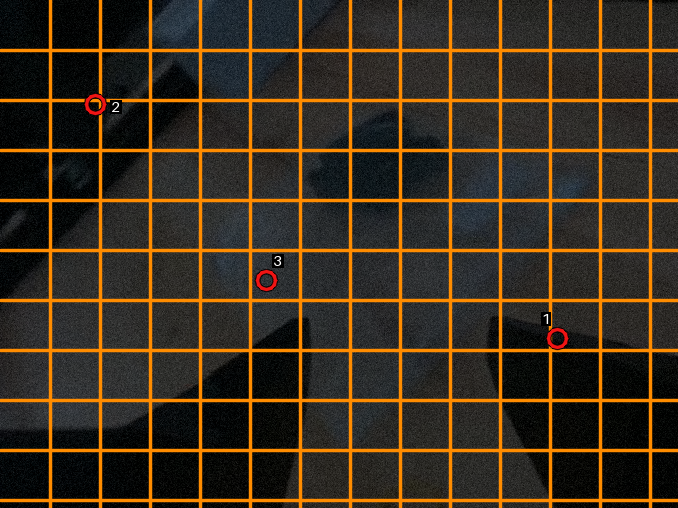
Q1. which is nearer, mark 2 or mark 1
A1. Mark 1

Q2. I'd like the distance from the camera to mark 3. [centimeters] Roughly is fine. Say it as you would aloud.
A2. Twenty-eight centimetres

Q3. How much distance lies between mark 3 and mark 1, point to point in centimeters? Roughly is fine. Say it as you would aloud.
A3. Twenty-two centimetres

